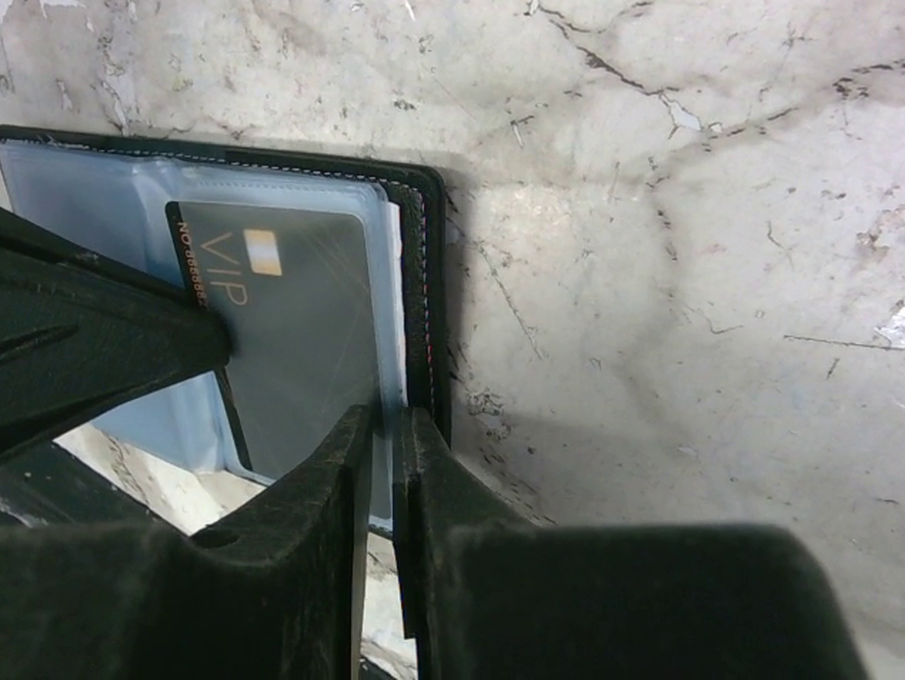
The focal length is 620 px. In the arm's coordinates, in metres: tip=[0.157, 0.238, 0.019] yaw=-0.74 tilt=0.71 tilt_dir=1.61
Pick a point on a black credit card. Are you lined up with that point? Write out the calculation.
Black credit card: pixel (273, 262)
Where the gripper would land, going straight down: (405, 402)
Error right in the picture ≈ -0.027 m
Error up in the picture ≈ 0.036 m
Picture right, in the arm's axes = (cos(yaw), sin(yaw)) = (cos(-0.74), sin(-0.74)) = (0.738, -0.674)
Picture up, in the arm's axes = (-sin(yaw), cos(yaw)) = (0.674, 0.738)
Move = error right × picture right + error up × picture up = -0.027 × (0.738, -0.674) + 0.036 × (0.674, 0.738) = (0.004, 0.045) m
Target = tip + move = (0.157, 0.238) + (0.004, 0.045) = (0.161, 0.283) m
Distance to move = √(0.004² + 0.045²) = 0.045 m
Lined up (within 0.02 m)? 0.045 ≥ 0.02, so no
